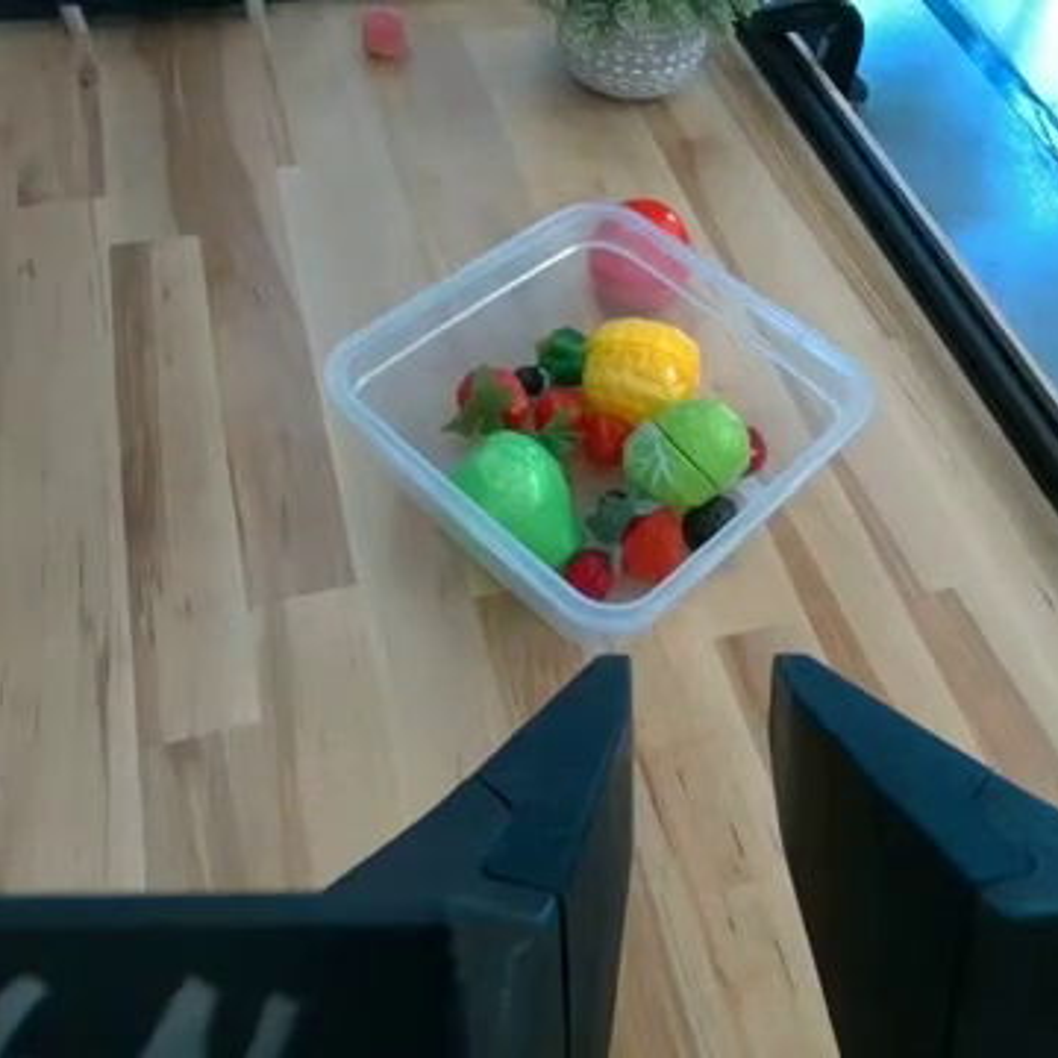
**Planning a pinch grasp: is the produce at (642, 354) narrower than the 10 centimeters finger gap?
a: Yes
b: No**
a: Yes

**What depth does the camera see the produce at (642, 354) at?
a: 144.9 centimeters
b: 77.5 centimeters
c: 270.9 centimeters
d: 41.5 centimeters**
d: 41.5 centimeters

